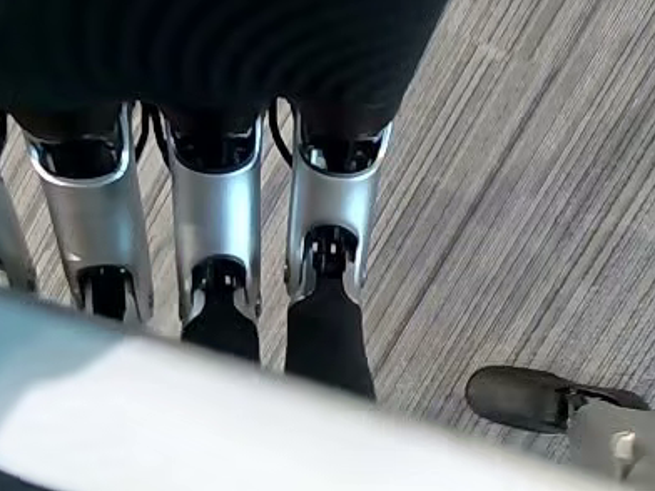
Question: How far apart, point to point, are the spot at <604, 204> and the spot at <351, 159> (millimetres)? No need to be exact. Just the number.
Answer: 525

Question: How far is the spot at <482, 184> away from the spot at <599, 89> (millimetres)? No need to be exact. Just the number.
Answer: 147

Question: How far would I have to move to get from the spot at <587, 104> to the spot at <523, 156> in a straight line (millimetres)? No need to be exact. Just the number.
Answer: 79

